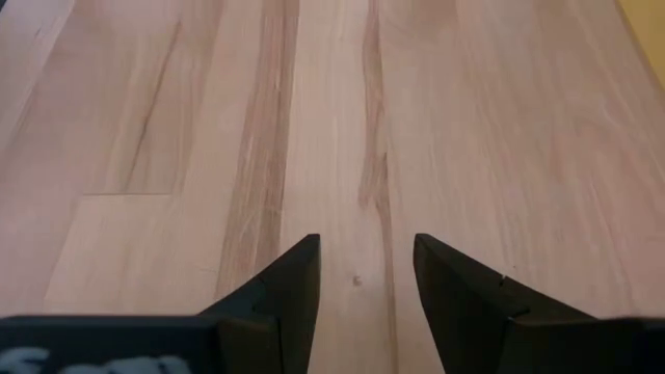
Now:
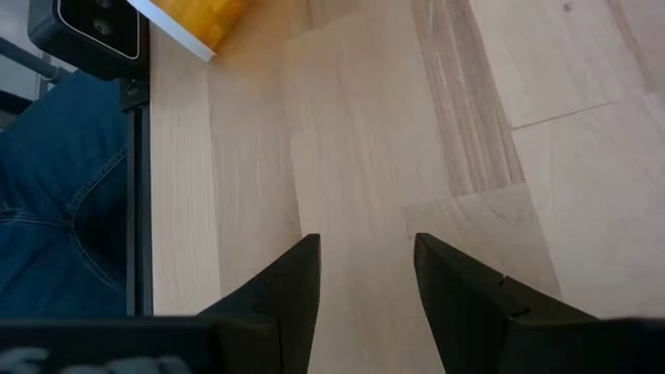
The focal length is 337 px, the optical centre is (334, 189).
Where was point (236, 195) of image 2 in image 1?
out of view
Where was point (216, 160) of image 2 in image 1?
out of view
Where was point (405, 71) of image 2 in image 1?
[197, 285]
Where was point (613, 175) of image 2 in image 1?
out of view
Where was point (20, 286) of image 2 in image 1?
out of view
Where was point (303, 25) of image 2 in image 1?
[120, 184]
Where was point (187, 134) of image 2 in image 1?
out of view
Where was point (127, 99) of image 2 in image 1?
out of view
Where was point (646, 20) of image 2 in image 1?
[410, 320]
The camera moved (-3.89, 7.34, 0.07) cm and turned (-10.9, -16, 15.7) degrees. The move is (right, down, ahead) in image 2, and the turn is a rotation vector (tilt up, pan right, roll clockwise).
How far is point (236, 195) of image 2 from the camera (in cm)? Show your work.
Same point in image 1: out of view, so can't triangulate
Depth by eye ≈ 17.2 cm
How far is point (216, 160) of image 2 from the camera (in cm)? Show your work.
Same point in image 1: out of view, so can't triangulate
Depth by eye ≈ 18.0 cm
